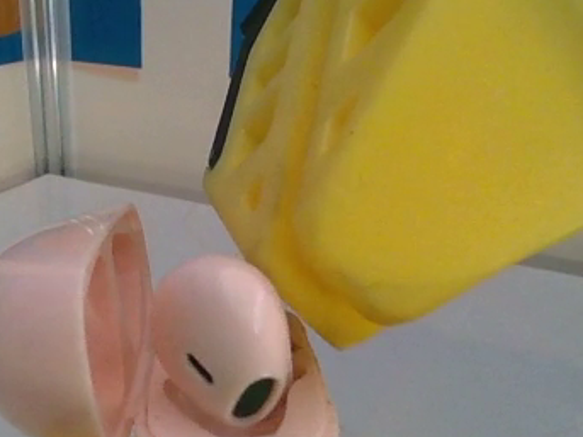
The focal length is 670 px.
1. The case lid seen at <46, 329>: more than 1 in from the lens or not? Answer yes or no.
yes
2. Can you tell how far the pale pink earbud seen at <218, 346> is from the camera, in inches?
2.4 in
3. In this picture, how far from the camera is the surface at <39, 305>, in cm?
6.0 cm
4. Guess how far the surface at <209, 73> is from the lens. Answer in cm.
73.8 cm
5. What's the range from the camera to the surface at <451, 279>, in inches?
2.5 in
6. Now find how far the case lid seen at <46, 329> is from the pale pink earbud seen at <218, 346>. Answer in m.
0.016 m
